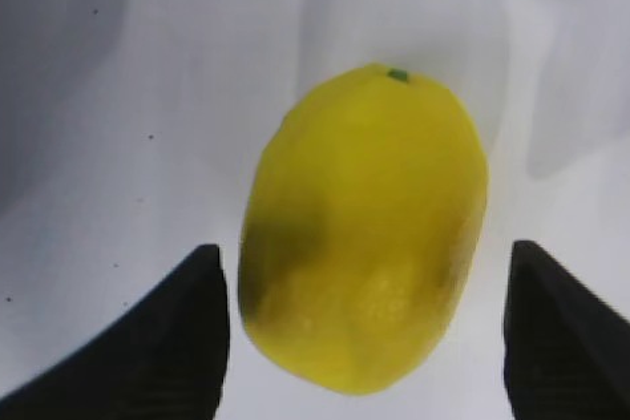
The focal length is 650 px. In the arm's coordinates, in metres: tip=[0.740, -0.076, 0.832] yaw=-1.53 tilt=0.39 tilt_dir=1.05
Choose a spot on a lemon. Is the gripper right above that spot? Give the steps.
Lemon: pixel (364, 229)
Going straight down, the gripper lands at: (361, 287)
Error right in the image ≈ 0.000 m
Error up in the image ≈ 0.012 m
Image right, in the arm's axes = (cos(yaw), sin(yaw)) = (cos(-1.53), sin(-1.53)) = (0.041, -0.999)
Image up, in the arm's axes = (-sin(yaw), cos(yaw)) = (0.999, 0.041)
Move = error right · image right + error up · image up = 0.000 · (0.041, -0.999) + 0.012 · (0.999, 0.041) = (0.012, 0.000) m
New position = tip + move = (0.740, -0.076) + (0.012, 0.000) = (0.752, -0.076) m
Distance to move = √(0.012² + 0.000²) = 0.012 m
Lined up (within 0.02 m)? 0.012 < 0.02, so yes
